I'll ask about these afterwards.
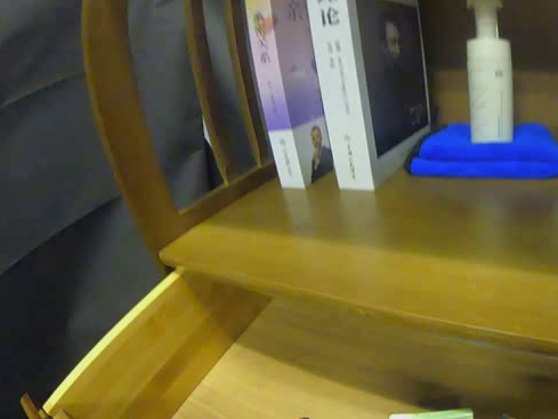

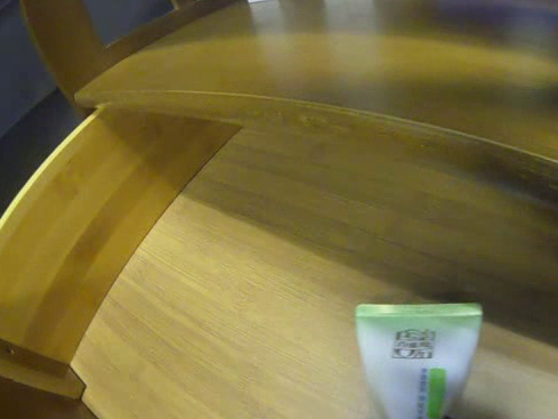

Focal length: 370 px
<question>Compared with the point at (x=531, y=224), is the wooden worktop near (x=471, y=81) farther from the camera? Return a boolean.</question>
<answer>false</answer>
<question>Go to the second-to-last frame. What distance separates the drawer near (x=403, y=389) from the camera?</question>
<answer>0.233 meters</answer>
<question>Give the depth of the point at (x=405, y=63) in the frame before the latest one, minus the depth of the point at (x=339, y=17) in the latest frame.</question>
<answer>0.177 meters</answer>
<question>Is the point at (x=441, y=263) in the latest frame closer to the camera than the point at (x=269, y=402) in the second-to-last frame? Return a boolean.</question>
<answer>true</answer>
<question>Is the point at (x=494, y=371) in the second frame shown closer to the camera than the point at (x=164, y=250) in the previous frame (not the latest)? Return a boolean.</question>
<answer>true</answer>
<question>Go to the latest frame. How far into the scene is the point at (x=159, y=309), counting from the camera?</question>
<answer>0.223 meters</answer>
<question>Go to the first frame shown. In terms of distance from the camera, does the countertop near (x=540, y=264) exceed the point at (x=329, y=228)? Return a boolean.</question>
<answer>false</answer>
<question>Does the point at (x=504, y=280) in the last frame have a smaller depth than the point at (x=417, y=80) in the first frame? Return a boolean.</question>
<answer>true</answer>
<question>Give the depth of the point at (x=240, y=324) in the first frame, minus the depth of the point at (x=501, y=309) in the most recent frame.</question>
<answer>0.197 meters</answer>
